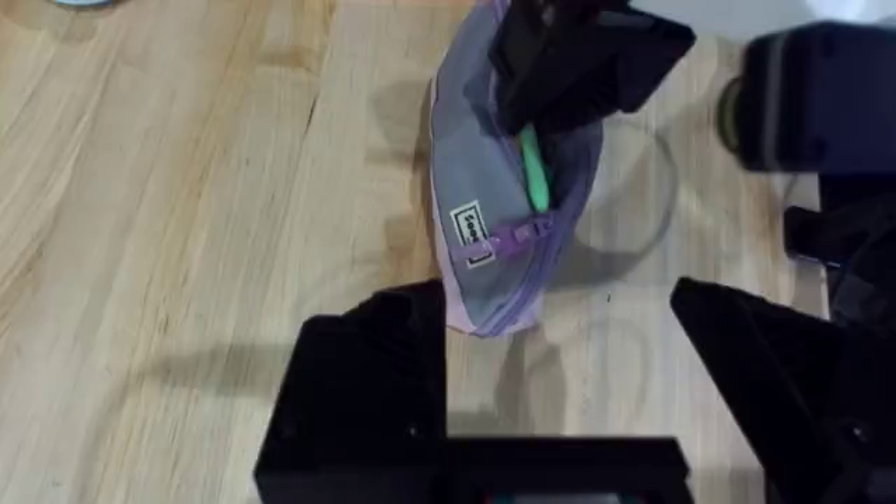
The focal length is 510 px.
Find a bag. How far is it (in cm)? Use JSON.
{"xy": [499, 240], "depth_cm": 30.3}
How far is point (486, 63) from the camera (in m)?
0.310
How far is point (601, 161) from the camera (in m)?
0.420
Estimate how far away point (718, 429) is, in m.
0.383
